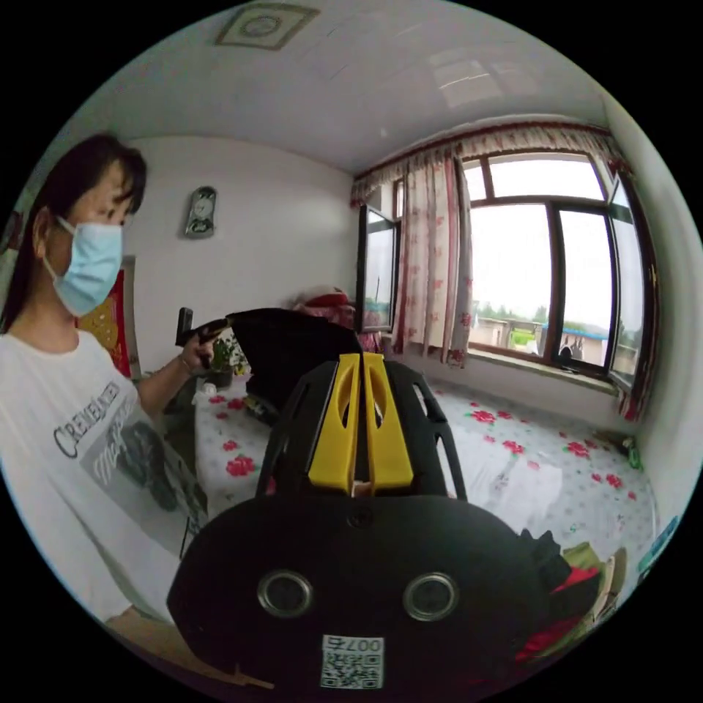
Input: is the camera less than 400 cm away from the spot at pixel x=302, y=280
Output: Yep.
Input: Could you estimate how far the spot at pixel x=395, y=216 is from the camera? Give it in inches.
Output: Depth: 82 in.
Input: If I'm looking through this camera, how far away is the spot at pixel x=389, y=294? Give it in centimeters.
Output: Close to 237 cm.
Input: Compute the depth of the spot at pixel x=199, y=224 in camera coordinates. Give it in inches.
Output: About 52 in from the camera.
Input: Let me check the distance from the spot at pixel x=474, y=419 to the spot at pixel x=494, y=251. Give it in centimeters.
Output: About 159 cm apart.
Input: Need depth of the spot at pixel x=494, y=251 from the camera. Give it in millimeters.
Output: It's about 1560 mm away.
